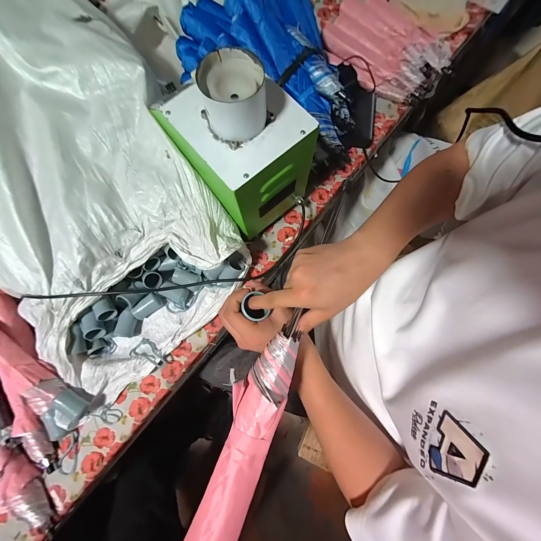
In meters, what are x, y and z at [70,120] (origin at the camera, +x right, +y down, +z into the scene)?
(-0.374, -0.280, 0.443)

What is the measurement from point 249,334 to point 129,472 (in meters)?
0.652

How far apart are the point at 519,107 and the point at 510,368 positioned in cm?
171.2

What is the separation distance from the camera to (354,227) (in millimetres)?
998

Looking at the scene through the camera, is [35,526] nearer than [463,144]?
No

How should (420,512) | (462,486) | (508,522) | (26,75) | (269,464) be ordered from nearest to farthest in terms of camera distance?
(508,522) < (462,486) < (420,512) < (26,75) < (269,464)

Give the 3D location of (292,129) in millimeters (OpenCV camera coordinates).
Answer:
(34, -213, 362)

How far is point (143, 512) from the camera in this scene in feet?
1.830

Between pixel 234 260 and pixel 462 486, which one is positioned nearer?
pixel 462 486

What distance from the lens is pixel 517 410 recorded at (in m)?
0.166

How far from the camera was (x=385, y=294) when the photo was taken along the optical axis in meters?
0.344

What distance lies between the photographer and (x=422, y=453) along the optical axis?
21.6cm

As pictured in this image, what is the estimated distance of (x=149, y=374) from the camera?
1.653 feet

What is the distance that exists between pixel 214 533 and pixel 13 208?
56.0 cm

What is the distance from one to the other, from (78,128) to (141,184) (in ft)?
0.496

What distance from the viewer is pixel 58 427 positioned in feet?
1.486

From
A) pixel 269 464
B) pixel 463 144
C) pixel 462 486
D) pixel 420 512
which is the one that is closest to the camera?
pixel 462 486

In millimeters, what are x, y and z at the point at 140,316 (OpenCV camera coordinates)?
(-282, 101, 512)

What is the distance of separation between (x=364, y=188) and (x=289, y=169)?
2.071 ft

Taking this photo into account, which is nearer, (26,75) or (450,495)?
(450,495)

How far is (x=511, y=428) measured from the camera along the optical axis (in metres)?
0.166

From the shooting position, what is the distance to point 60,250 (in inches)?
17.44

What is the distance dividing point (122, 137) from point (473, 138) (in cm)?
58.5
